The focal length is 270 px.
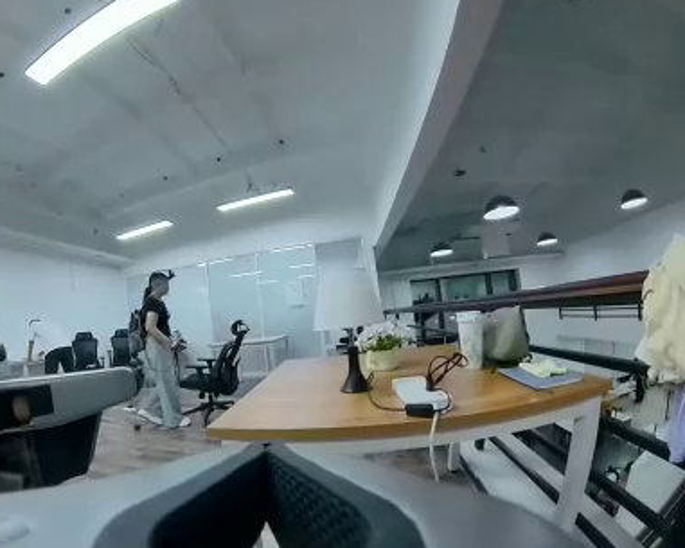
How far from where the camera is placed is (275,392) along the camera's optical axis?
32.40 inches

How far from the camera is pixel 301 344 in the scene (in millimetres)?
4566

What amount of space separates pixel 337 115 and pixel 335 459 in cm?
411.1

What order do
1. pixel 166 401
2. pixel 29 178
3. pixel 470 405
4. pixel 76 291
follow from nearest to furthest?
1. pixel 470 405
2. pixel 166 401
3. pixel 29 178
4. pixel 76 291

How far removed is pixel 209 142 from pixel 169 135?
0.583 meters

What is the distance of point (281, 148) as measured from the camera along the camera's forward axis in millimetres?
4038

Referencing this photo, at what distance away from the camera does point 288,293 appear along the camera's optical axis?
473.5 centimetres

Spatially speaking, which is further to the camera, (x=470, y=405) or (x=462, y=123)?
(x=462, y=123)

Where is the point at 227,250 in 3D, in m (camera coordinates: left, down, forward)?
(2.138, -0.483, 4.831)

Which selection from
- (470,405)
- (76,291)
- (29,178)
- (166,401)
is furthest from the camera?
(76,291)

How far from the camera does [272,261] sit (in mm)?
4815

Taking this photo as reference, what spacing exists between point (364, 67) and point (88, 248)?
17.176 feet

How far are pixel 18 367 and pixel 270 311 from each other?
426.8 cm

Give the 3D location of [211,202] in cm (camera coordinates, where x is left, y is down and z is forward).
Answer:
(251.6, -149.6, 492.5)

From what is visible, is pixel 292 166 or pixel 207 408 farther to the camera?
pixel 292 166

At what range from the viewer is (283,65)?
2.622 metres

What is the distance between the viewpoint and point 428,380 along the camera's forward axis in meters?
0.635

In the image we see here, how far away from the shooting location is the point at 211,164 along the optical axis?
13.080 ft

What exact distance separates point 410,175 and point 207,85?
2434 millimetres

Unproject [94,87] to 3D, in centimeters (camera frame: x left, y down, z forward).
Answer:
(252.9, -223.7, 194.7)

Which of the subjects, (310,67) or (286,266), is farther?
(286,266)

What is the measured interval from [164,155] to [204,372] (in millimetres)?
3308

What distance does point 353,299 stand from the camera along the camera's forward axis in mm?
755
